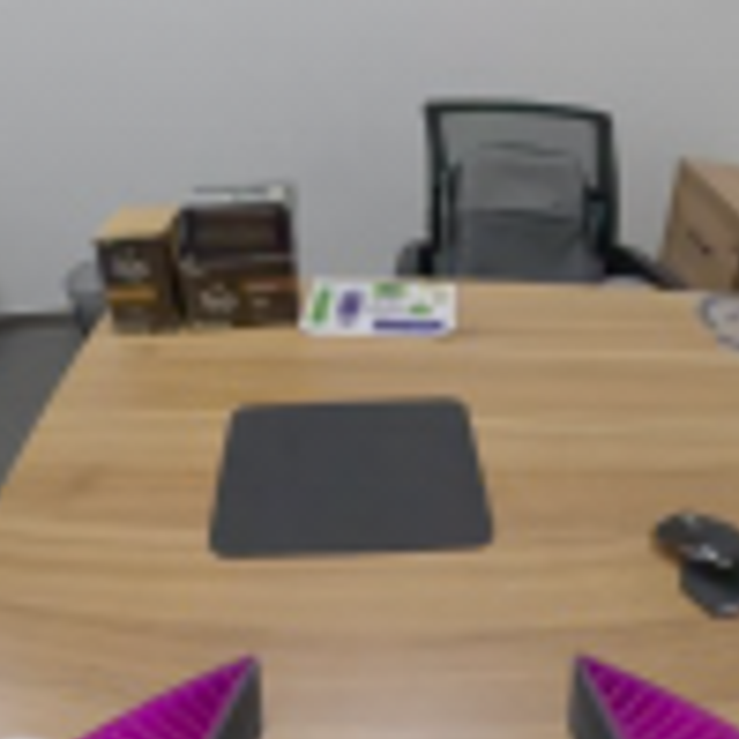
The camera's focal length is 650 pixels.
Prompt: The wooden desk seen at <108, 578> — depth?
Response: 20.9 inches

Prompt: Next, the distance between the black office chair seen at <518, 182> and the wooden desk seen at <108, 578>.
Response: 41.3 inches

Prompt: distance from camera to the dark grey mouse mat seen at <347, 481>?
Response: 24.5 inches

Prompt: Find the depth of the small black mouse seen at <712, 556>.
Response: 18.9 inches

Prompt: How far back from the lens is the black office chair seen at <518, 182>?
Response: 49.0 inches

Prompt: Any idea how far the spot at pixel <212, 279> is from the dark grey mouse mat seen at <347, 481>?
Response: 13.3 inches

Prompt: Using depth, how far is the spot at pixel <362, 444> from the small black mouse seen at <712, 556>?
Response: 14.1 inches

